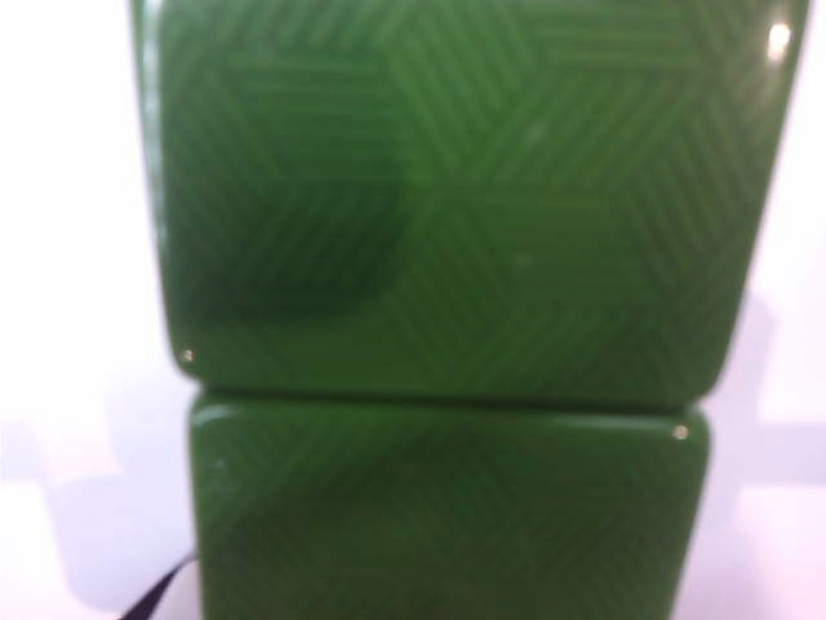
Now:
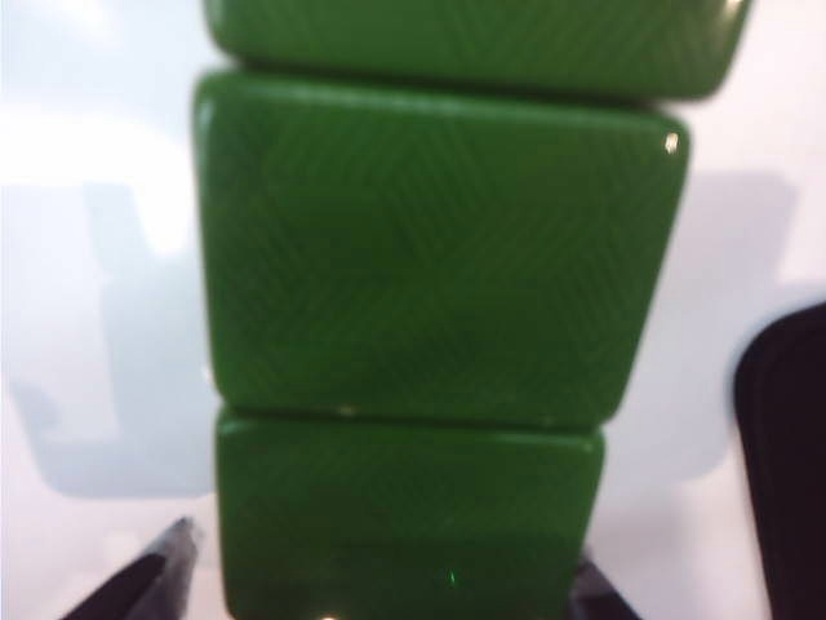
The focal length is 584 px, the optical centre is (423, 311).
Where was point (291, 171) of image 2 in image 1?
moved
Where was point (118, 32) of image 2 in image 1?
out of view
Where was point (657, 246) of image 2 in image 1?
moved
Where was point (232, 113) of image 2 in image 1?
moved
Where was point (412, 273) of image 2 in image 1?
moved
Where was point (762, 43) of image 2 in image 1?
out of view
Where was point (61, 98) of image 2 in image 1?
out of view
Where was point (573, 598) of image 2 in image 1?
on the gripper
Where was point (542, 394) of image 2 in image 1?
moved
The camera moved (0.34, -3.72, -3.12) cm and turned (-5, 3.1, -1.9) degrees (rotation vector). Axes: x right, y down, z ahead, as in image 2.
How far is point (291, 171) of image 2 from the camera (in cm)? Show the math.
Same point in image 1: it moved, so can't triangulate
Depth ≈ 5.1 cm
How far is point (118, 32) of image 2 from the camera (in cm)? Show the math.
Same point in image 1: out of view, so can't triangulate
Depth ≈ 8.5 cm
